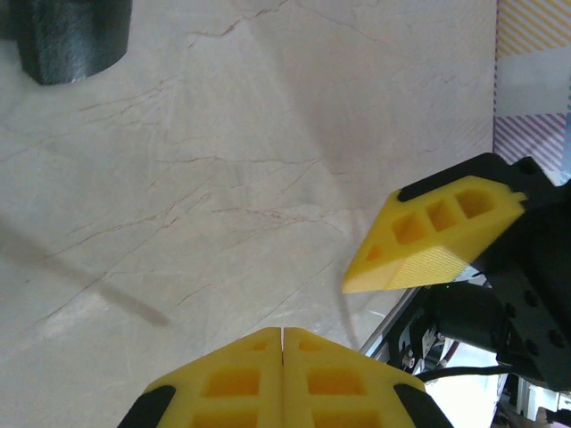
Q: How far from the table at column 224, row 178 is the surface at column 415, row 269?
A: About 90 mm.
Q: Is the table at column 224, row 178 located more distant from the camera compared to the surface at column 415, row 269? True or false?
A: True.
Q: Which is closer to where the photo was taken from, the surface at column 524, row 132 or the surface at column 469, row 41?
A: The surface at column 469, row 41.
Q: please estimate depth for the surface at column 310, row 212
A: About 211 mm.
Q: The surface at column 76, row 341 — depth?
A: About 123 mm.
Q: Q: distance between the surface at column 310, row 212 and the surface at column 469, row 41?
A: About 319 mm.
